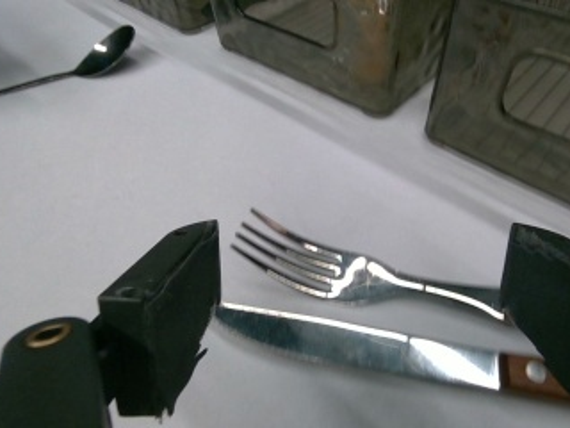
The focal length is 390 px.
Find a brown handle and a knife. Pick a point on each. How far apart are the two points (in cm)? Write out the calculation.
Brown handle: at (528, 378), depth ≈ 12.3 cm
Knife: at (316, 339), depth ≈ 14.1 cm
Difference across the image ≈ 6.8 cm
Depth difference = 14.1 − 12.3 = 1.8 cm
Distance = √(difference across the image² + depth difference²) = √(6.8² + 1.8²) = 7.0 cm
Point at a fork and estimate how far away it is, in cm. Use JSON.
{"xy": [333, 273], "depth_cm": 15.9}
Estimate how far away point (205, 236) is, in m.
0.087
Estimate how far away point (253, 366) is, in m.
0.136
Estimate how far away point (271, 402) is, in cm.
12.8
